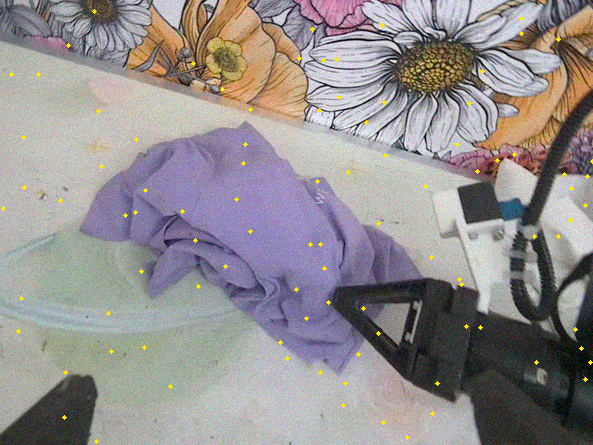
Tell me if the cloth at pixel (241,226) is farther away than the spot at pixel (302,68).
No.
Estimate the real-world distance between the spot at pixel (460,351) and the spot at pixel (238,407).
7.1 inches.
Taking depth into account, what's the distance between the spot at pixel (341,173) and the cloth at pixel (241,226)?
9.6 inches.
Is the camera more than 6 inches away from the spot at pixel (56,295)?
Yes.
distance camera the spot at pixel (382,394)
15.2 inches.
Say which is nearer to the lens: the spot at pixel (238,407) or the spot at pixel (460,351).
The spot at pixel (460,351).
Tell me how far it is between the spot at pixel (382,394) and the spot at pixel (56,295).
11.7 inches.
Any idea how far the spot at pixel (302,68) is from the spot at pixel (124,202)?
11.9 inches.
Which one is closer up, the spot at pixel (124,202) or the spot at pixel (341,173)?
The spot at pixel (124,202).
